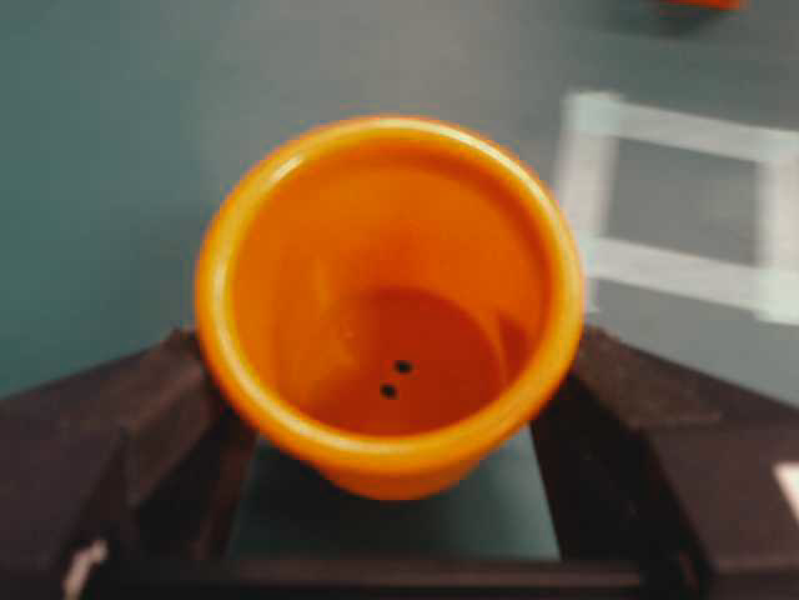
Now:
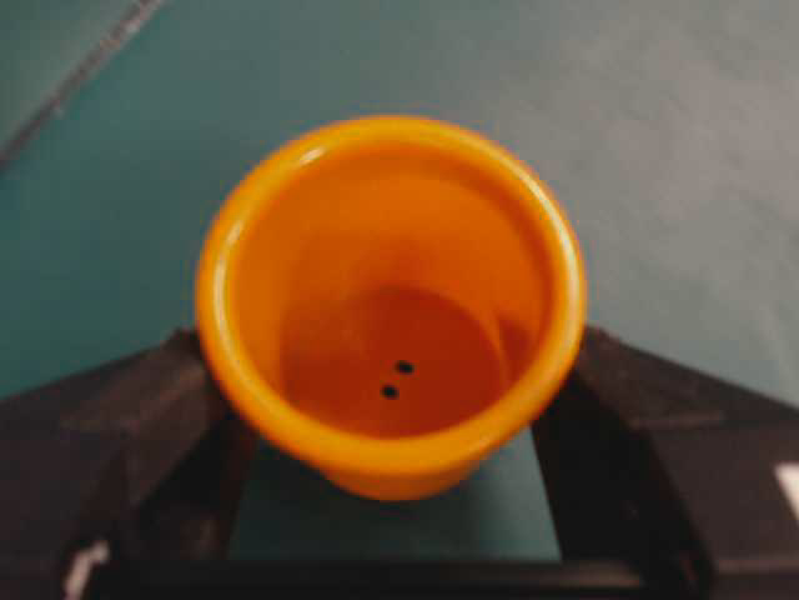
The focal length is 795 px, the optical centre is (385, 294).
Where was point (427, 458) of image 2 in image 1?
moved
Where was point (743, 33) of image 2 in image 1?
out of view
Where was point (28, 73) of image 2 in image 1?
out of view
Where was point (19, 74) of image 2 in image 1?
out of view
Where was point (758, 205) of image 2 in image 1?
[132, 56]
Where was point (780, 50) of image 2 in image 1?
out of view
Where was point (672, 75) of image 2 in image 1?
out of view
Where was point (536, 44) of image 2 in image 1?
out of view
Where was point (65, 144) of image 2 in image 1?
out of view
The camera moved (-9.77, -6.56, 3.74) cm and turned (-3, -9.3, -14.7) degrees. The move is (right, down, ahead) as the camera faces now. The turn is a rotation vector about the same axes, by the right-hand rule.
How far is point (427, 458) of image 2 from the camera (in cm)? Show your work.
Same point in image 1: it moved, so can't triangulate
Estimated depth ≈ 9.8 cm
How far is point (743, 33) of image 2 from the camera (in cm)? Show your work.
Same point in image 1: out of view, so can't triangulate
Estimated depth ≈ 20.4 cm
